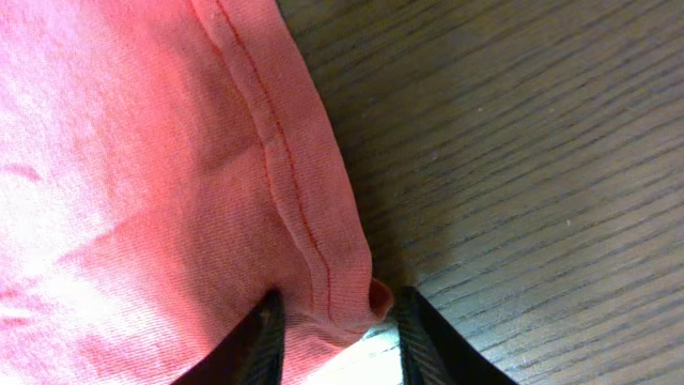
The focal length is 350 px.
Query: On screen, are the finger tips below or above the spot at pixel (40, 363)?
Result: Above
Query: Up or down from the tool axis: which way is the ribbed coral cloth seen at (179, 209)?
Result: Up
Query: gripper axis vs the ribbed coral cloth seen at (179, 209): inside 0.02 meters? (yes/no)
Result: No
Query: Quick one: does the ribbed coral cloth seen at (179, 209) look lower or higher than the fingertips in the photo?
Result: Higher
